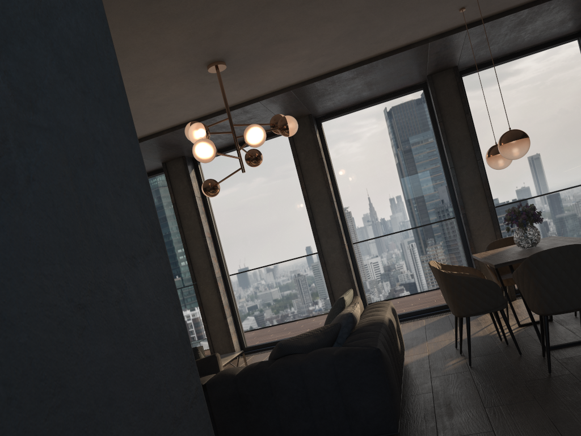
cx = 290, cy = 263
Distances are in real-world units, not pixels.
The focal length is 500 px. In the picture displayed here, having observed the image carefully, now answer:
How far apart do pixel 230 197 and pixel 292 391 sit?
4807mm

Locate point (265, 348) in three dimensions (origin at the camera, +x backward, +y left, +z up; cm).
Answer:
(-727, 36, -123)

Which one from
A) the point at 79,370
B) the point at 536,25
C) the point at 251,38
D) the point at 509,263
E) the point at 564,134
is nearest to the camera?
the point at 79,370

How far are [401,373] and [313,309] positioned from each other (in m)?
3.58

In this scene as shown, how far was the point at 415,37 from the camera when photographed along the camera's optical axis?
16.7 ft

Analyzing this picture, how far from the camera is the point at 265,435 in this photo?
304cm

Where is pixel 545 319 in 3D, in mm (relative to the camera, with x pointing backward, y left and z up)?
(-3430, -1746, -379)

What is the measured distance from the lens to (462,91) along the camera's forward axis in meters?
6.24

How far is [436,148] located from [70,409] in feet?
22.0

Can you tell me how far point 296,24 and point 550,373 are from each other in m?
3.29

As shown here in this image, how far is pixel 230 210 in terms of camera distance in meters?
7.38

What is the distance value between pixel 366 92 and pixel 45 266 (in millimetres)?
6392

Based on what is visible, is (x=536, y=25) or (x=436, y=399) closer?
(x=436, y=399)

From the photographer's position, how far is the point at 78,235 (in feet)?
1.88

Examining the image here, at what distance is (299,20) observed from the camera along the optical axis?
4.09m

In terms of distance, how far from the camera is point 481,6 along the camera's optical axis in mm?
4744

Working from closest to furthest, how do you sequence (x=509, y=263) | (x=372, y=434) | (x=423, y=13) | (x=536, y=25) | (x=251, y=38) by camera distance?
(x=372, y=434)
(x=509, y=263)
(x=251, y=38)
(x=423, y=13)
(x=536, y=25)

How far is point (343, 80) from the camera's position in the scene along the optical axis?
5704mm

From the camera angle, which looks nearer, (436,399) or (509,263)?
(436,399)

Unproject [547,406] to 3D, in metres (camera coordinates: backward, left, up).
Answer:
(-2.88, -1.48, -0.82)

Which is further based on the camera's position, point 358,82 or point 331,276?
point 331,276

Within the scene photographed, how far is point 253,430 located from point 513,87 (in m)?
5.55

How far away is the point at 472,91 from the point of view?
6483 mm
